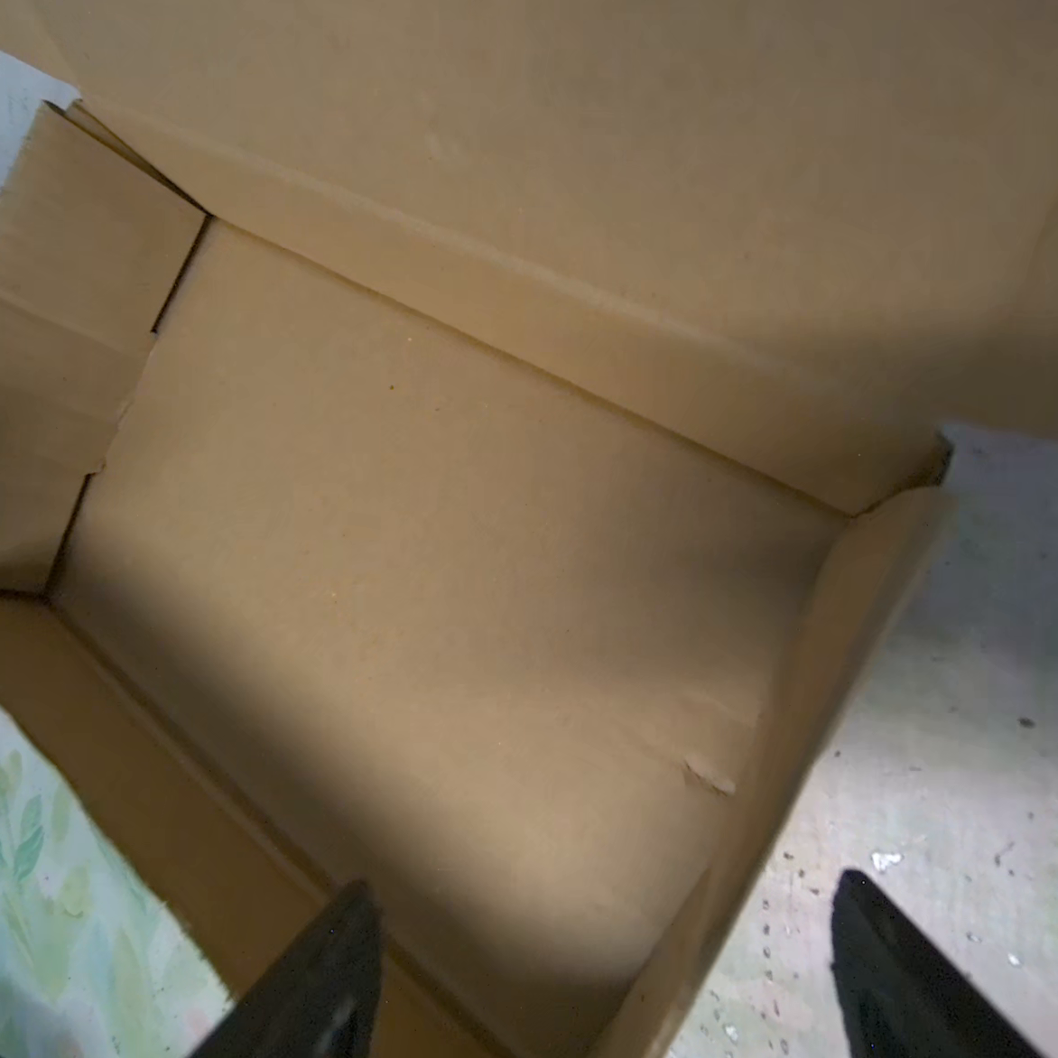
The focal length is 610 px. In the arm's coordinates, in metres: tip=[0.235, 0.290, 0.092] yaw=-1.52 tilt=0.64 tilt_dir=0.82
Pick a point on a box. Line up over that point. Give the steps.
Box: at (412, 507)
Where the gripper would land: (723, 755)
Gap right in the image ~ -0.100 m
Gap up in the image ~ 0.063 m
Image right, in the arm's axes = (cos(yaw), sin(yaw)) = (cos(-1.52), sin(-1.52)) = (0.051, -0.999)
Image up, in the arm's axes = (-sin(yaw), cos(yaw)) = (0.999, 0.051)
Move = gap right * image right + gap up * image up = -0.100 * (0.051, -0.999) + 0.063 * (0.999, 0.051) = (0.058, 0.103) m
Target = tip + move = (0.235, 0.290) + (0.058, 0.103) = (0.293, 0.393) m
Distance to move = sqrt(0.058**2 + 0.103**2) = 0.118 m
Lined up already (within 0.02 m)? 0.118 >= 0.02, so no
